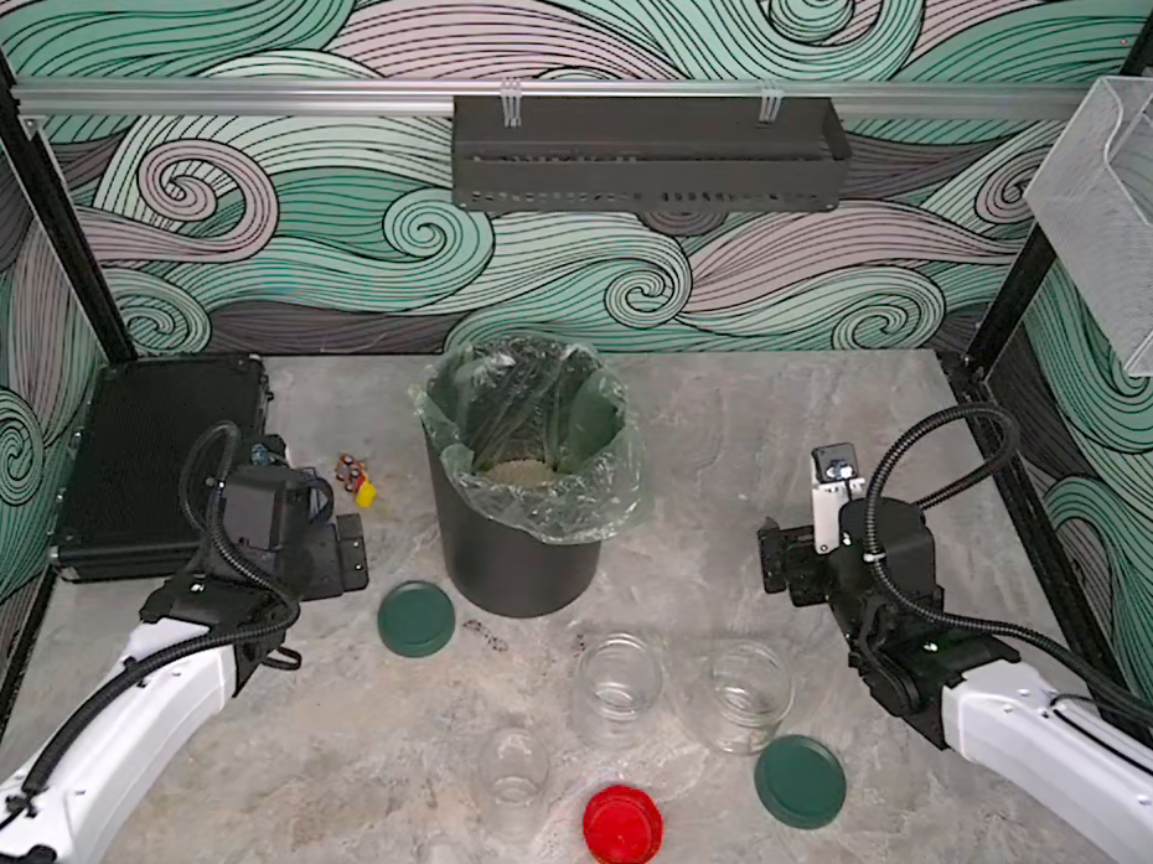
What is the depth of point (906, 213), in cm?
111.4
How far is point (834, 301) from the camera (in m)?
1.220
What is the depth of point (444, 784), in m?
0.870
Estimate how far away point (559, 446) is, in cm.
101.0
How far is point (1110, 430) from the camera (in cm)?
102.5
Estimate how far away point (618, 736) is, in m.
0.870
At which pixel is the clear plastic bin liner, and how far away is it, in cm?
(538, 436), 100.9 cm
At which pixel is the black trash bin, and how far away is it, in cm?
(506, 568), 95.3 cm
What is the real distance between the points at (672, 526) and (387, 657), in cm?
36.3
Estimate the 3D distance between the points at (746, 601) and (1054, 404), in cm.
49.0
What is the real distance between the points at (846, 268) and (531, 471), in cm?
51.0
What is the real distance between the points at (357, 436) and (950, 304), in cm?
81.3
